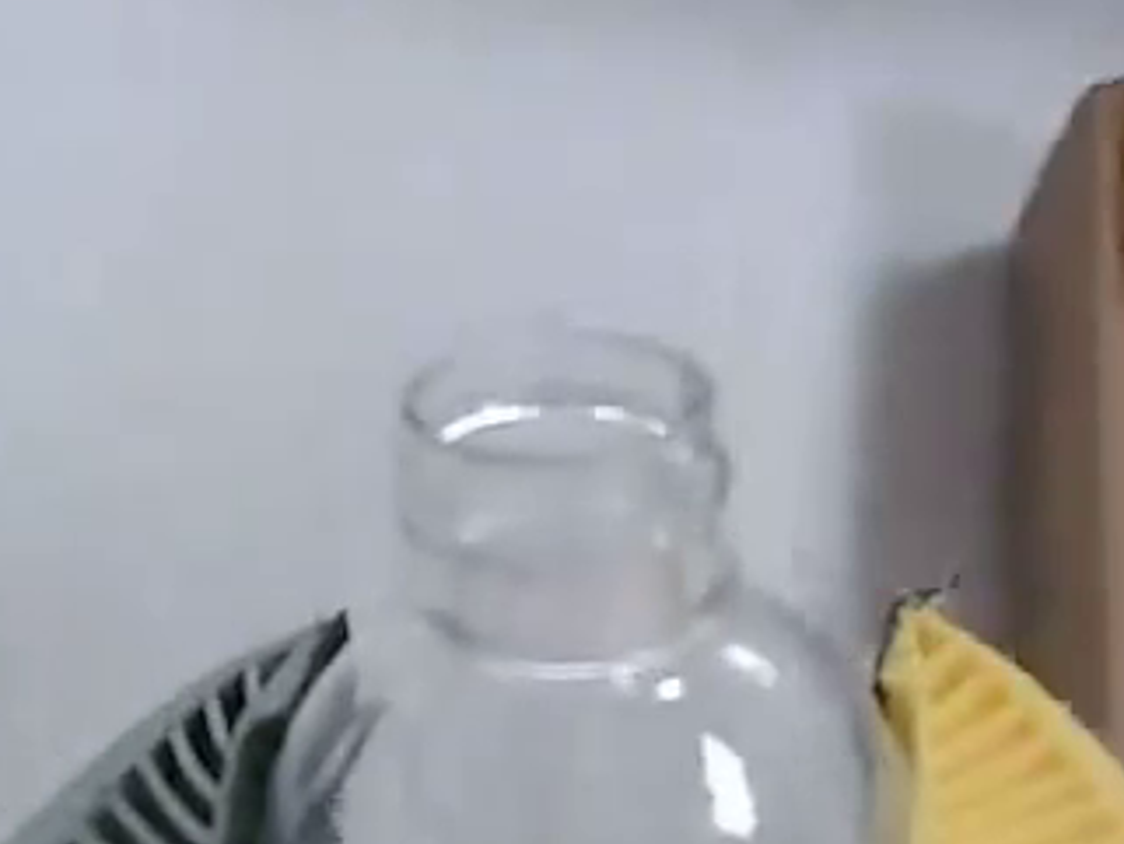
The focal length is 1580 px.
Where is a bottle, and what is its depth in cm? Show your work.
Pixel: (593, 800)
Edges: (278, 768), (898, 768)
Size in pixels = 898 - 278 = 620 px
Actual size: about 5.2 cm
Distance = focal length * actual size / size in pixels = 1580 * 5.2 / 620 = 13.3 cm
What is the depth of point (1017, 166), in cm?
37.4
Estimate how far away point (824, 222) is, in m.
0.362
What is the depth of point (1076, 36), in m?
0.394
